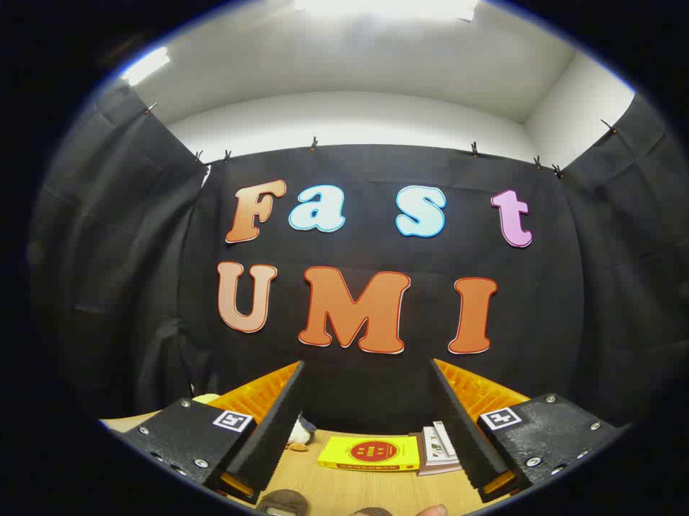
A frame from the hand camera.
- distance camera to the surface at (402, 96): 1.709 m.
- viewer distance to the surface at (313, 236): 0.892 m.
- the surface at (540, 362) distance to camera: 0.545 m.
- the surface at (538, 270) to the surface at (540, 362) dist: 0.401 m.
